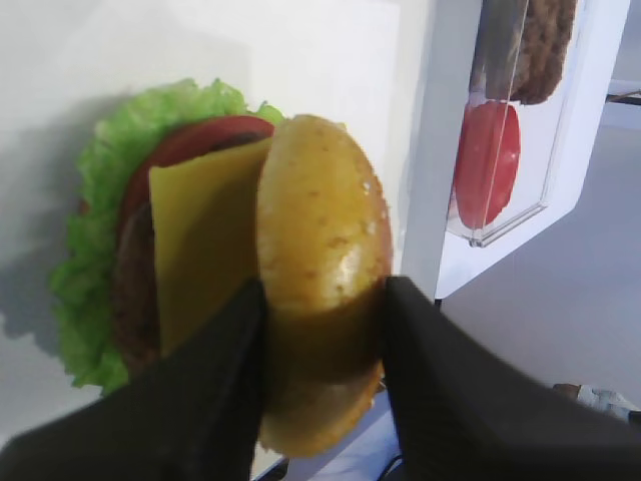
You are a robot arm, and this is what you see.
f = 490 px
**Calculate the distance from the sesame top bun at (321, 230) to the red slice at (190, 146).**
Around 6.1 centimetres.

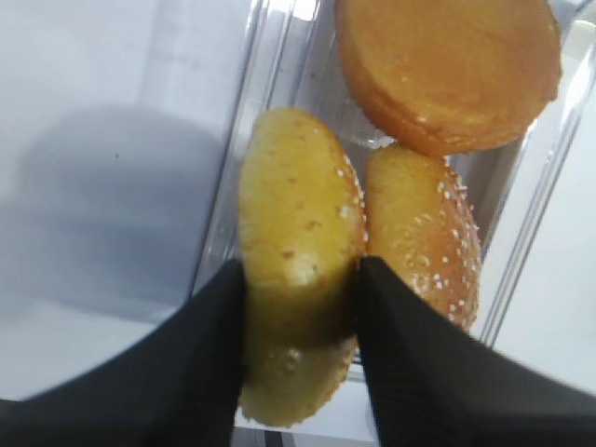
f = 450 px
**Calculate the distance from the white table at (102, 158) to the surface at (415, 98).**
Around 13.1 centimetres.

